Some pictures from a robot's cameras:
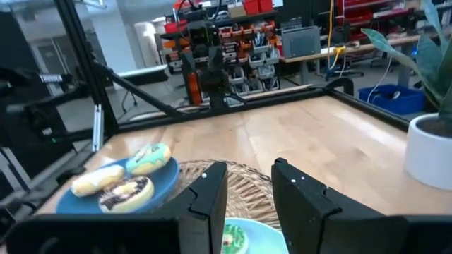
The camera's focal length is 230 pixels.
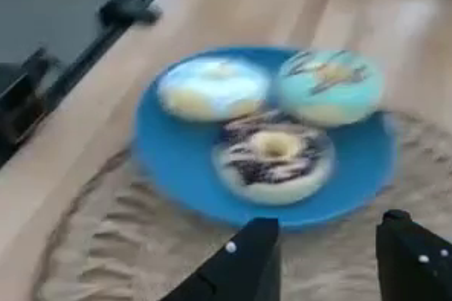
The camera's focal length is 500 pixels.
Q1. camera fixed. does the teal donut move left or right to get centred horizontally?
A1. left

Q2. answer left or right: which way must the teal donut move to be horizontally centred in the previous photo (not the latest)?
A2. right

